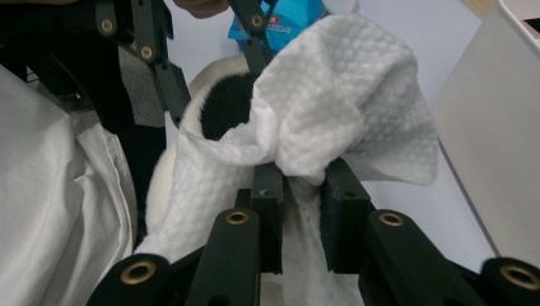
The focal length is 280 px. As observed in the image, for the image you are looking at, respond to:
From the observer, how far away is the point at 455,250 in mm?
261

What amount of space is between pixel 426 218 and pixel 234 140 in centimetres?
25.6

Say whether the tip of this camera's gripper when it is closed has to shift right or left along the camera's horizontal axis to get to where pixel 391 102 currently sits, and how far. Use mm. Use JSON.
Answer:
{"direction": "right", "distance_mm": 32}

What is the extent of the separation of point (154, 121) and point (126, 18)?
1179 mm

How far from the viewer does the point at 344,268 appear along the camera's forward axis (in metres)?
0.076

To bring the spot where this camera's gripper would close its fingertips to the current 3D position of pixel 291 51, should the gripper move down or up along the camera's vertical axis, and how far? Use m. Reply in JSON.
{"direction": "up", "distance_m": 0.038}

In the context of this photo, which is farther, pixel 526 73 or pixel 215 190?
pixel 526 73

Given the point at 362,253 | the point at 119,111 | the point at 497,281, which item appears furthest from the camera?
the point at 119,111

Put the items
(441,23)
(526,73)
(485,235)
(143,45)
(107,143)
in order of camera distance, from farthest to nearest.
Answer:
(441,23), (107,143), (485,235), (526,73), (143,45)

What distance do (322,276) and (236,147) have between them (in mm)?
50

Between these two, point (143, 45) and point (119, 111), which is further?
point (119, 111)

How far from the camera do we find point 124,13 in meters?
0.152

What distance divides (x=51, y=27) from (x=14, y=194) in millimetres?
255

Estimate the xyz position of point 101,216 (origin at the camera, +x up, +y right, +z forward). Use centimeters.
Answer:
(-7.5, -20.0, 32.6)

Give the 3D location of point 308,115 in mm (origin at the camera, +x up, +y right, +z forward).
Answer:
(12, 12, 86)

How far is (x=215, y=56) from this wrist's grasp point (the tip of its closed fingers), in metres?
0.355

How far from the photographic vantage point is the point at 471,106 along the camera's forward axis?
0.855ft

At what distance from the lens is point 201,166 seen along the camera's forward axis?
92 millimetres

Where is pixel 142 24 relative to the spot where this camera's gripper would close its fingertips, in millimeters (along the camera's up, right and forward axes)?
(74, -76, 31)

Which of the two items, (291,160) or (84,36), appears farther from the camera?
(84,36)

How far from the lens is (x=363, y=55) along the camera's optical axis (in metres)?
0.089

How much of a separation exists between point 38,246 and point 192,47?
32.3cm

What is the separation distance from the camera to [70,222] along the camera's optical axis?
0.980 feet

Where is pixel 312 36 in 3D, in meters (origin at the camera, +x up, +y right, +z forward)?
(0.036, 0.013, 0.084)

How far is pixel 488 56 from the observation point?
0.232m

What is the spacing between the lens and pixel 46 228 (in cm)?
28.5
